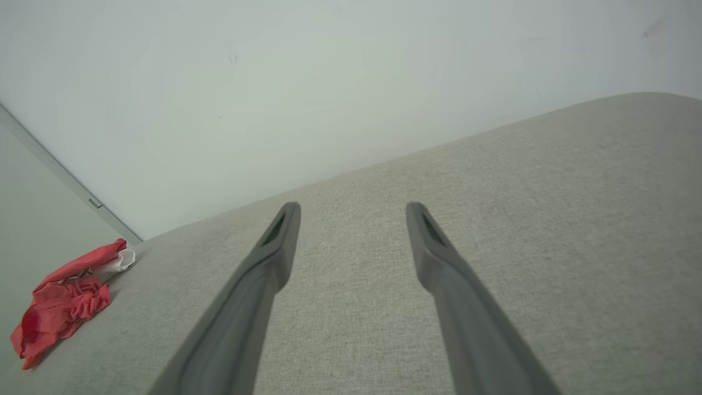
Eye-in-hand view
What depth does the camera see the spot at pixel (355, 317) at?
[1] 223 millimeters
[2] 58 millimeters
[3] 113 millimeters
1

Depth of the spot at pixel (89, 113) minus depth of the spot at pixel (573, 210)?
[1] 606 millimeters
[2] 422 millimeters
2

Determine the distance from the spot at pixel (355, 317) to the spot at pixel (89, 113).
[1] 1628 millimeters
[2] 845 millimeters
[3] 438 millimeters
2

how far between the spot at pixel (269, 145) and the spot at pixel (182, 105)
[1] 99 millimeters
[2] 216 millimeters
2

Measure how far the spot at pixel (573, 210) and the spot at pixel (487, 63) are from each other.
[1] 177 millimeters
[2] 381 millimeters
2

